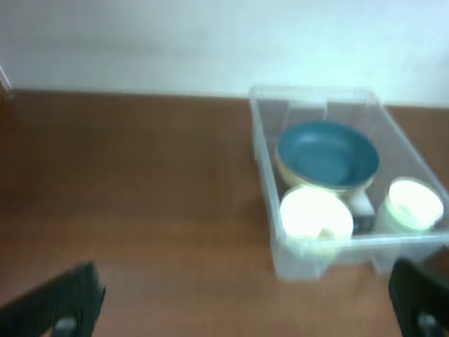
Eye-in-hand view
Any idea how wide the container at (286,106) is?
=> 11.2 in.
